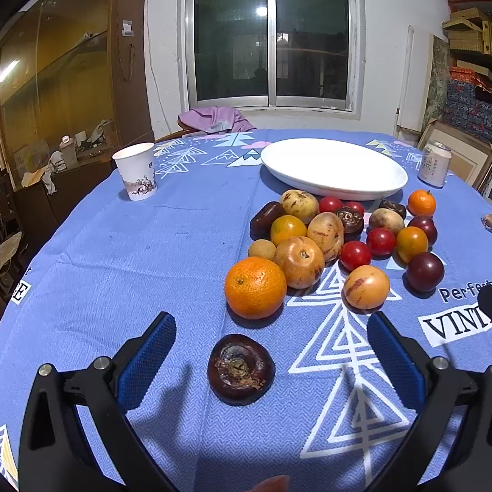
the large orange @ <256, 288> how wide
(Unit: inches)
Best guess: 2 inches.

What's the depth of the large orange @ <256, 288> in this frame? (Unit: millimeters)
Somewhere near 156 millimeters.

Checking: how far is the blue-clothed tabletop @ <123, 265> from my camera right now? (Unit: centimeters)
Roughly 22 centimeters from the viewpoint.

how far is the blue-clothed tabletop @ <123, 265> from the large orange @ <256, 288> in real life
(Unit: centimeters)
They're about 16 centimeters apart.

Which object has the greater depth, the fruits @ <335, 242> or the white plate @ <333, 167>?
The white plate lies farther out.

